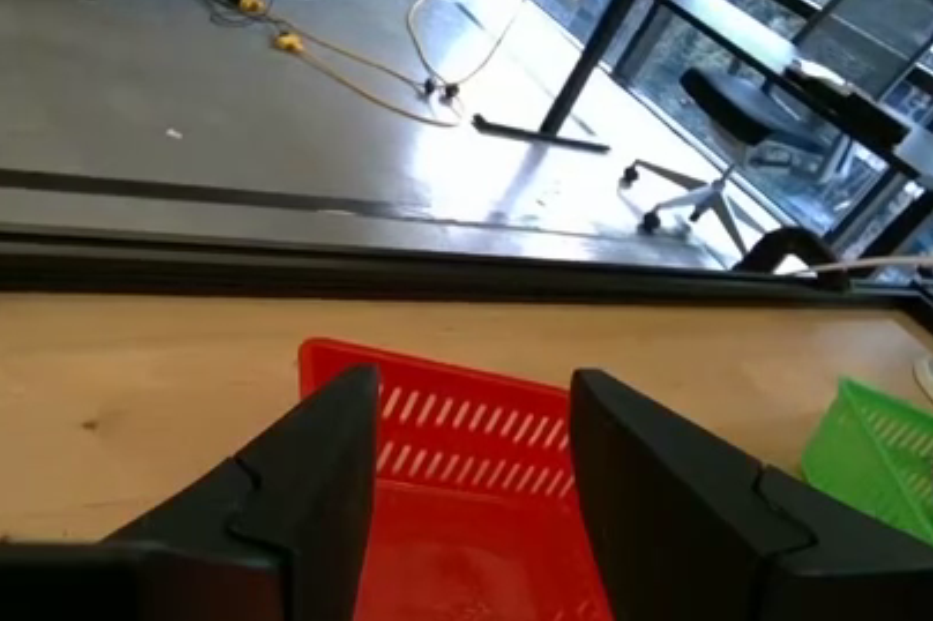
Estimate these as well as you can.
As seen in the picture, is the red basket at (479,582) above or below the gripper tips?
below
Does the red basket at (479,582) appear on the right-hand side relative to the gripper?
yes
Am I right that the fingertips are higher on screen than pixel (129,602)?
yes
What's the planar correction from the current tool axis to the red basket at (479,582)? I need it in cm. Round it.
right 2 cm; down 15 cm
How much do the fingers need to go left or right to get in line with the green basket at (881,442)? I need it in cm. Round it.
right 24 cm
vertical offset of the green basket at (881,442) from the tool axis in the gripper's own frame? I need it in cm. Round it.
down 16 cm
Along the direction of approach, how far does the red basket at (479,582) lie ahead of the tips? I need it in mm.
about 124 mm
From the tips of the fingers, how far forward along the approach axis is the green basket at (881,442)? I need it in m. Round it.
about 0.24 m
